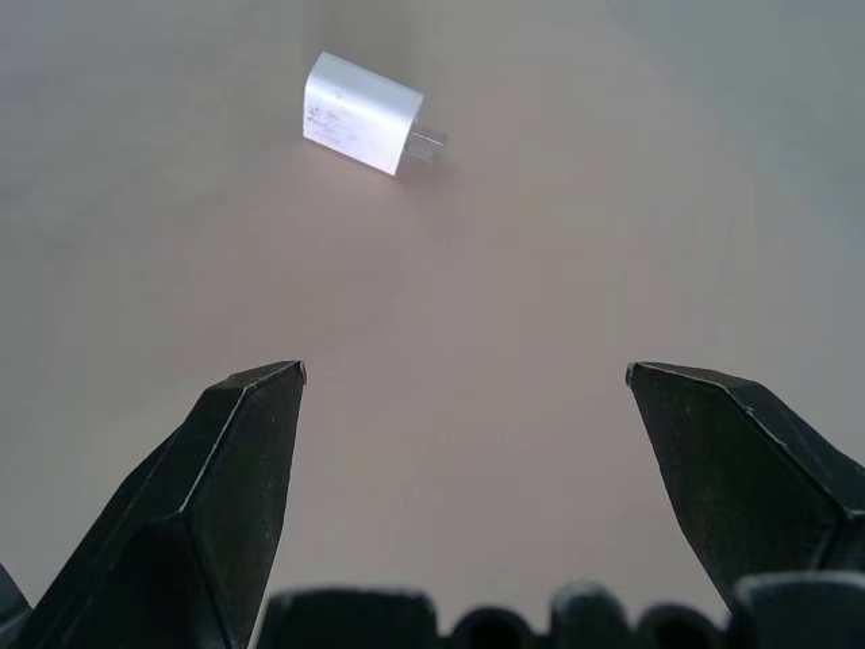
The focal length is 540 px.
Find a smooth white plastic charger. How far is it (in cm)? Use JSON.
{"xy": [361, 114], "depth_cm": 21.9}
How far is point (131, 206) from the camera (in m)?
0.211
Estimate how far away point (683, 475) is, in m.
0.086
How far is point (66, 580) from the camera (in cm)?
5.5
